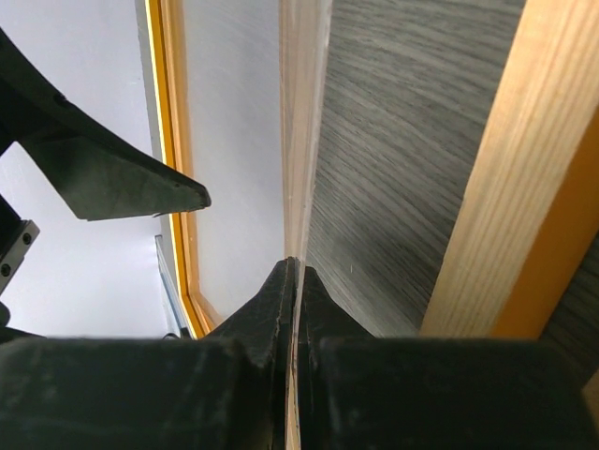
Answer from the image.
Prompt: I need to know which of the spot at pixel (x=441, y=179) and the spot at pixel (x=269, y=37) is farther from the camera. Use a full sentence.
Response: Depth comparison of the spot at pixel (x=441, y=179) and the spot at pixel (x=269, y=37): the farther is the spot at pixel (x=269, y=37).

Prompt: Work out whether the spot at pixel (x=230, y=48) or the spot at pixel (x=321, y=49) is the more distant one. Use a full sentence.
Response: Between the spot at pixel (x=321, y=49) and the spot at pixel (x=230, y=48), the one that lies farther from the camera is the spot at pixel (x=230, y=48).

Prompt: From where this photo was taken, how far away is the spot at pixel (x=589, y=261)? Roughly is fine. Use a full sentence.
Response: The spot at pixel (x=589, y=261) has a depth from the camera of 7 cm.

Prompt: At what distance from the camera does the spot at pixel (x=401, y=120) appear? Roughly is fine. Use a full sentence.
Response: The scene depth at the spot at pixel (x=401, y=120) is 11 cm.

